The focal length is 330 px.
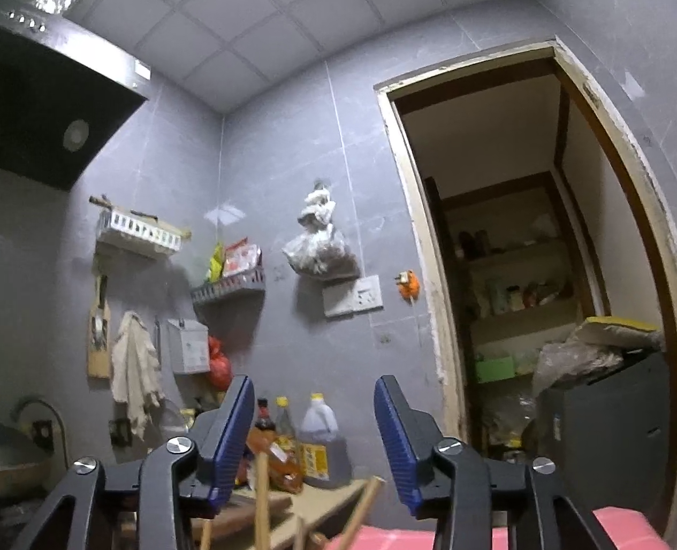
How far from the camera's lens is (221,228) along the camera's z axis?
1247 mm

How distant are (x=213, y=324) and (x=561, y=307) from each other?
6.368 ft

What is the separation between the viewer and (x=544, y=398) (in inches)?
42.77

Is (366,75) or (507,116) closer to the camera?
(366,75)

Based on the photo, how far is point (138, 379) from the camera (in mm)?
743

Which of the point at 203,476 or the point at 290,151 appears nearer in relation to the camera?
the point at 203,476

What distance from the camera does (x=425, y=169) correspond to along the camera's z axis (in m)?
1.970

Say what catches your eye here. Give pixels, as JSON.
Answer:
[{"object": "chopsticks", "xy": [263, 529]}, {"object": "range hood", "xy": [2, 91]}]

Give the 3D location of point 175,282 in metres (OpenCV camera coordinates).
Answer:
(-0.543, 0.020, 1.009)

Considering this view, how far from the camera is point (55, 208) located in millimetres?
651

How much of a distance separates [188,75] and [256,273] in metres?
1.016

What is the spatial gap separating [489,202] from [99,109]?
7.228ft

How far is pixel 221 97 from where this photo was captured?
1360 mm

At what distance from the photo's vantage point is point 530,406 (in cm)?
156.8

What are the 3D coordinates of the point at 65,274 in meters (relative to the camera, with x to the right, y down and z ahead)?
(-0.722, -0.017, 0.653)

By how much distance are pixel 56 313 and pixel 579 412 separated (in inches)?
62.72

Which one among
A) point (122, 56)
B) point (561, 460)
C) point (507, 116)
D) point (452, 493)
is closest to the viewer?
point (452, 493)

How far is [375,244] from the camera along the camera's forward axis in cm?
91.9
